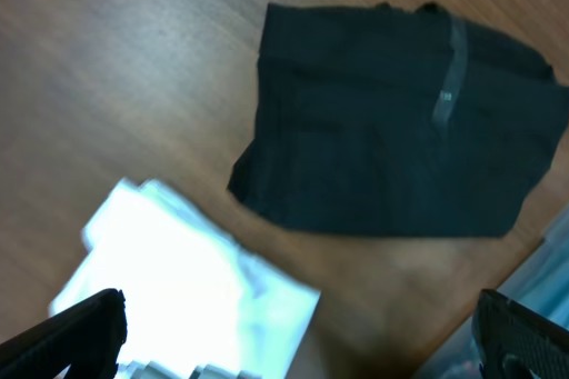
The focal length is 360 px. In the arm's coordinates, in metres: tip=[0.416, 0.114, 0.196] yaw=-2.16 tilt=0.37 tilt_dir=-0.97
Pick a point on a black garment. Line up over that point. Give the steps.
Black garment: at (371, 162)
Where the gripper would land: (268, 204)
Offset right in the image ~ 0.076 m
Offset up in the image ~ 0.028 m
Image right, in the arm's axes = (cos(yaw), sin(yaw)) = (cos(-2.16), sin(-2.16)) = (-0.556, -0.831)
Image up, in the arm's axes = (-sin(yaw), cos(yaw)) = (0.831, -0.556)
Move = offset right * image right + offset up * image up = 0.076 * (-0.556, -0.831) + 0.028 * (0.831, -0.556) = (-0.019, -0.079) m
Goal = tip + move = (0.416, 0.114) + (-0.019, -0.079) = (0.397, 0.035) m
Length of the move = sqrt((-0.019)**2 + (-0.079)**2) = 0.081 m
Lined up already (within 0.02 m)? 0.081 >= 0.02, so no
